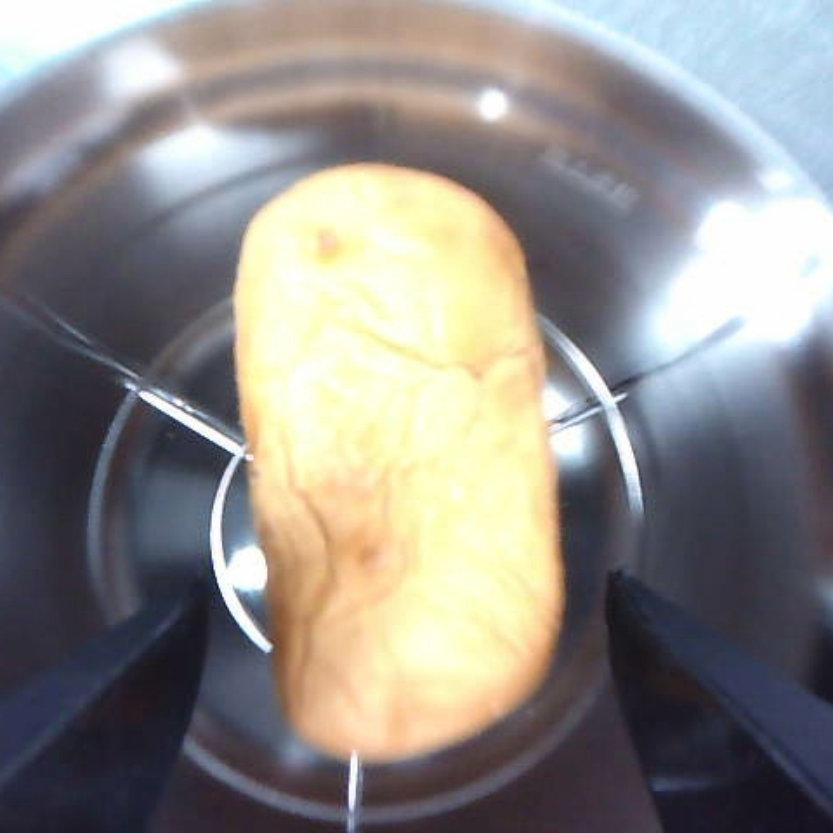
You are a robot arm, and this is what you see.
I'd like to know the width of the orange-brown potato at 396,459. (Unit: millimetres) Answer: 44 mm
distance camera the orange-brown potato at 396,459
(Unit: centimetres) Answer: 10.7 cm
